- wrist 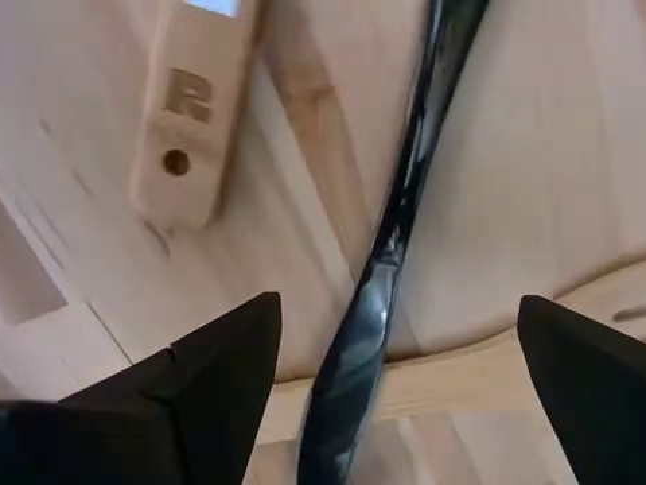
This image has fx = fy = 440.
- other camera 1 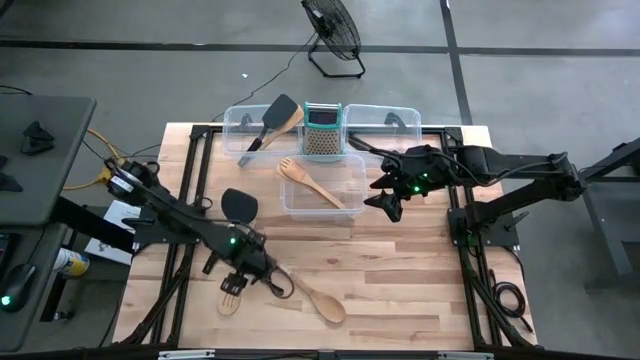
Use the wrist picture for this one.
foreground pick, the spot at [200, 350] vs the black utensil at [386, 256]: spot at [200, 350]
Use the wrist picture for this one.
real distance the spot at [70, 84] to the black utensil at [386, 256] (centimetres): 10.3
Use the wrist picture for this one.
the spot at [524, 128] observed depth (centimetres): 12.9
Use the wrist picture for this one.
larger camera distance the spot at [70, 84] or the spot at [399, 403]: spot at [399, 403]
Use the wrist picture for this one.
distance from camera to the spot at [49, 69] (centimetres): 12.7
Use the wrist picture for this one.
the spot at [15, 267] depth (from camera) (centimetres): 14.3
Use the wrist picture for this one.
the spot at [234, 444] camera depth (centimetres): 8.1
